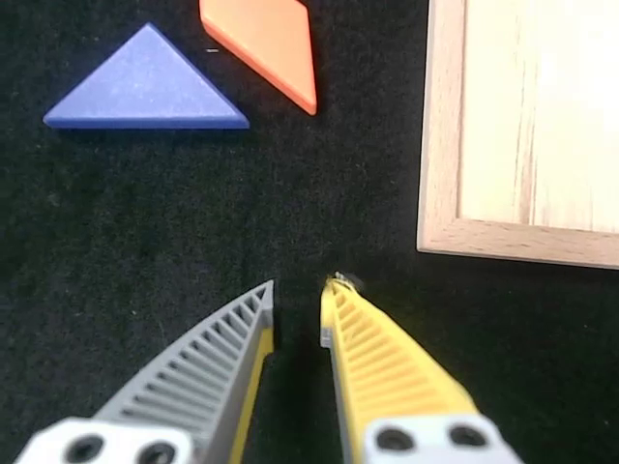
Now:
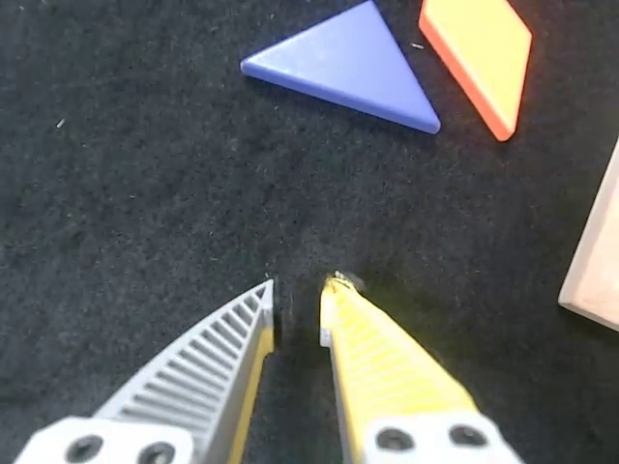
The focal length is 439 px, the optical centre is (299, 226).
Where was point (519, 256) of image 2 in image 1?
[363, 217]
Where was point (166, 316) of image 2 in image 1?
[47, 386]
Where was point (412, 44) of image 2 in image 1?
[207, 50]
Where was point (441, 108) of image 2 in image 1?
[249, 103]
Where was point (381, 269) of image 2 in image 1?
[240, 271]
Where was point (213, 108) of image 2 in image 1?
[36, 170]
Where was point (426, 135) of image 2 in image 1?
[243, 132]
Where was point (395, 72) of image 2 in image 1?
[189, 82]
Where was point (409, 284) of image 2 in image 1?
[270, 277]
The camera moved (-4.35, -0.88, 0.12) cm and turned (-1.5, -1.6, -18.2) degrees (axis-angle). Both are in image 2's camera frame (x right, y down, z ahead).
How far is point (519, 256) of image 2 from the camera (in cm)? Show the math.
Same point in image 1: (363, 217)
Lens distortion: small
Without the rotation = (363, 217) rotated by (1.5, 1.6, 18.2) degrees = (377, 228)
Disparity in x = 377 - 519 = -142 px
Pixels from centre = 377 - 299 = 78 px
Depth = (focal length * move right - pixels from centre * move ahead) / disparity = (439 * (-4.35) - 78 * 0.12) / (-142) = (-1909.65 - 9.36) / (-142) = -1919.01 / (-142) = 13.5 cm
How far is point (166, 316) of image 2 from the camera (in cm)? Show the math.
Same point in image 1: (47, 386)
Lens distortion: small
Without the rotation = (47, 386) rotated by (1.5, 1.6, 18.2) degrees = (30, 288)
Disparity in x = 30 - 166 = -136 px
Pixels from centre = 30 - 299 = -269 px
Depth = (focal length * move right - pixels from centre * move ahead) / disparity = (439 * (-4.35) - (-269) * 0.12) / (-136) = (-1909.65 - (-32.28)) / (-136) = -1877.37 / (-136) = 13.8 cm
